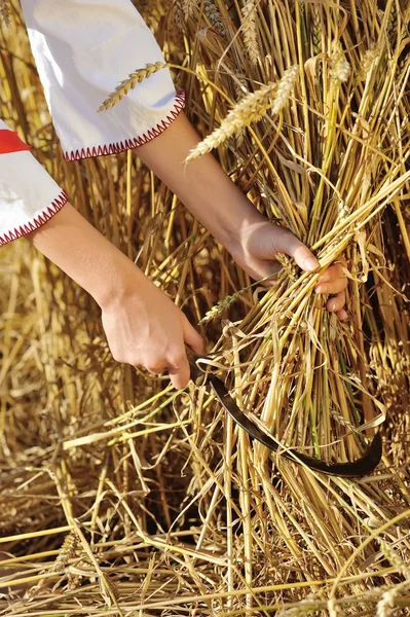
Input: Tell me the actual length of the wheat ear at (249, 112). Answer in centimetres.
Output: Probably 11.6 cm.
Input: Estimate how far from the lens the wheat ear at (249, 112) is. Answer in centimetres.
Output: Maybe 92.0 cm.
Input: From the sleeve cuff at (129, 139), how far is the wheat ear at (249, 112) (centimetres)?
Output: That's roughly 20.3 cm.
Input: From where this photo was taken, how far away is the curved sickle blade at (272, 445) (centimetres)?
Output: Looks like 105.9 cm.
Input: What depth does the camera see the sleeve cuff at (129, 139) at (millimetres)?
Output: It's about 1092 mm away.
